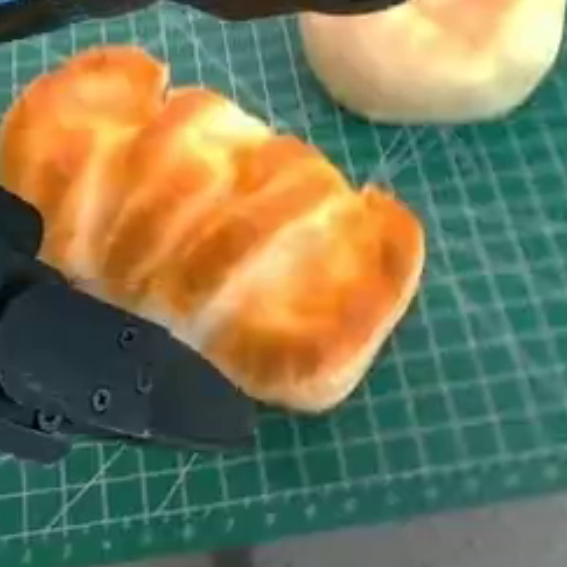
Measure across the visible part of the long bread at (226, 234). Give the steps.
Actual span ~ 10.0 cm
Endpoints: (15, 101), (387, 337)
Span in the image = sqrt((387 - 15)**2 + (337 - 101)**2) = 441 px
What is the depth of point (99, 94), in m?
0.209
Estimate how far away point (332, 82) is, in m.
0.261
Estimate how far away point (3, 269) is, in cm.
9.4
